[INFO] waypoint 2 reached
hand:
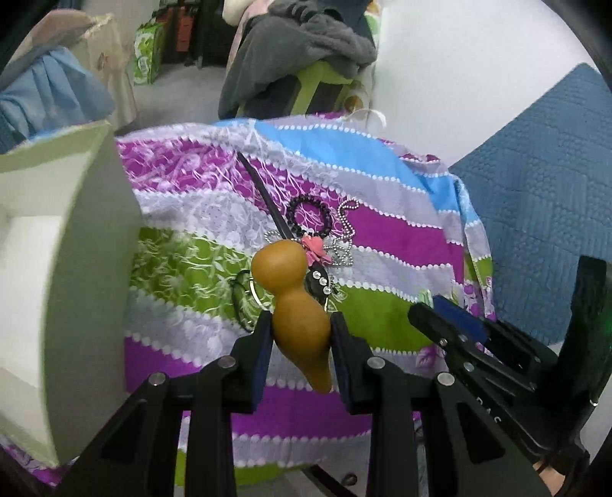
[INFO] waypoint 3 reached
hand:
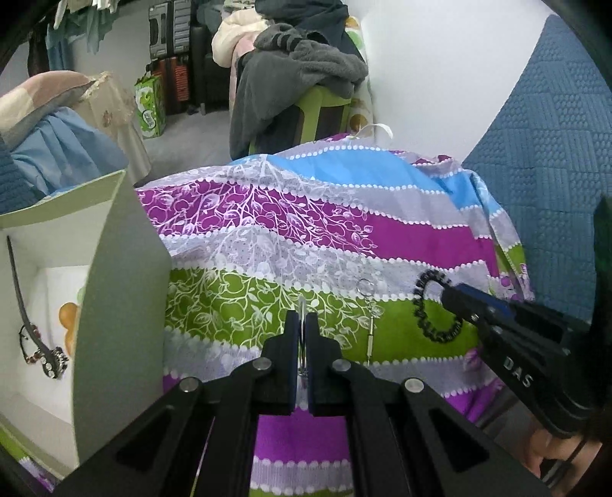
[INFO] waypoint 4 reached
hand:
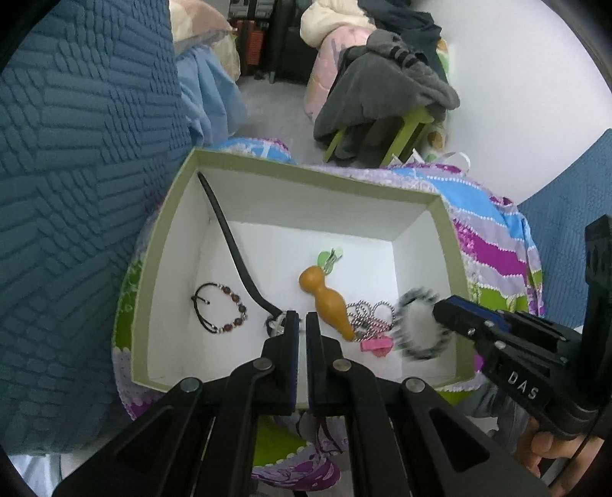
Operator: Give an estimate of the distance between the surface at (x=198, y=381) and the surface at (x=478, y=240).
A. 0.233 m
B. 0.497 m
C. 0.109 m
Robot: B.
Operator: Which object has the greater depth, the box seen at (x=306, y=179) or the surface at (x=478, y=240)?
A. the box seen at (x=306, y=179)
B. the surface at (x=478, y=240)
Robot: B.
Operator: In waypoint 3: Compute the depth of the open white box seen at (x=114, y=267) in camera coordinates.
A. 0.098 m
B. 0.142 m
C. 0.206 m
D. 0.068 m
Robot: A.
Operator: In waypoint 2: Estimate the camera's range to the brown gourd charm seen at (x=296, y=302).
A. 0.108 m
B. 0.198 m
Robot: A.
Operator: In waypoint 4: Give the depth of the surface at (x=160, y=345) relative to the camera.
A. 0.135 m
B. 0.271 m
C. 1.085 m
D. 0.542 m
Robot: A.
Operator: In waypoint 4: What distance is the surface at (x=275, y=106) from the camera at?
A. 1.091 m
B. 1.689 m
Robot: A.
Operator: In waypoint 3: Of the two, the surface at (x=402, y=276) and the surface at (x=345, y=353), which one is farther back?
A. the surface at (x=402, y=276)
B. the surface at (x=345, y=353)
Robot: A.
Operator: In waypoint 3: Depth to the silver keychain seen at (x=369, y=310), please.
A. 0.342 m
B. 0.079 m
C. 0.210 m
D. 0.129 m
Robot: C.
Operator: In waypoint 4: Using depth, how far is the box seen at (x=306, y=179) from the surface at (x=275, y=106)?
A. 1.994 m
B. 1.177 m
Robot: B.
